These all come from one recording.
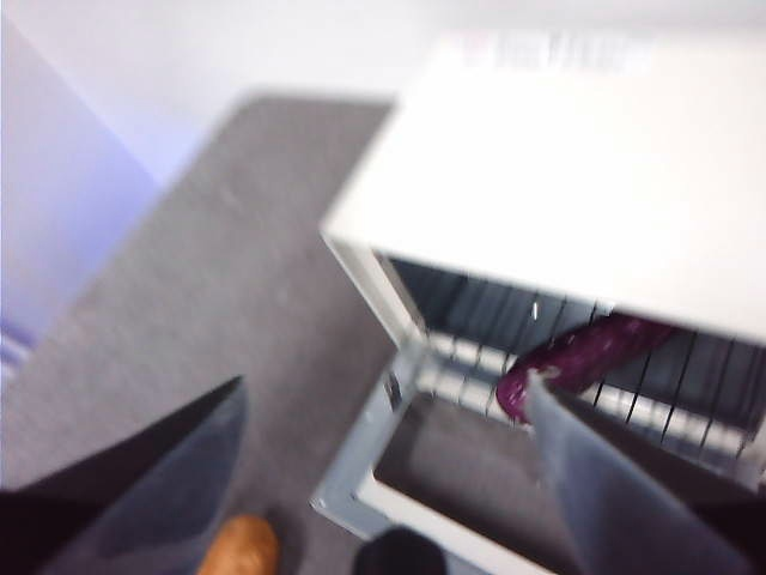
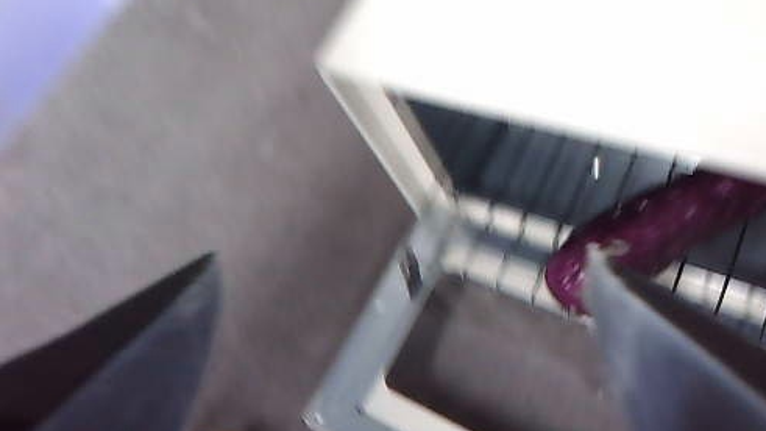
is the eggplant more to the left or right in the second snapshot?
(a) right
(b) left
a

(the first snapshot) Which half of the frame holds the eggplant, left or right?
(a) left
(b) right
b

